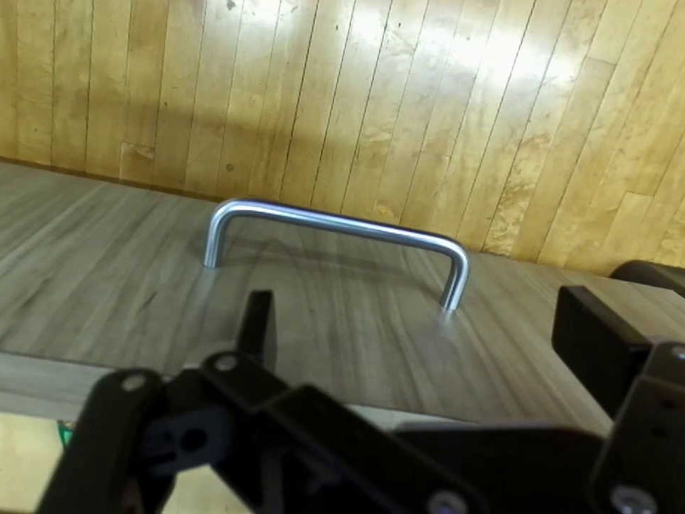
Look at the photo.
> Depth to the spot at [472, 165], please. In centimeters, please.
97.0 cm
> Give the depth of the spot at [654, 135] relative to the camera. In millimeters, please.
980 mm
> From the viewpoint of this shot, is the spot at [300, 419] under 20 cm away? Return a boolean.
True
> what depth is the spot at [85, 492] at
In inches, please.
3.0 in
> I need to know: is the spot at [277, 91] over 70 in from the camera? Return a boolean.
False
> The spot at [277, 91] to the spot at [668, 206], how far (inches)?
30.7 in
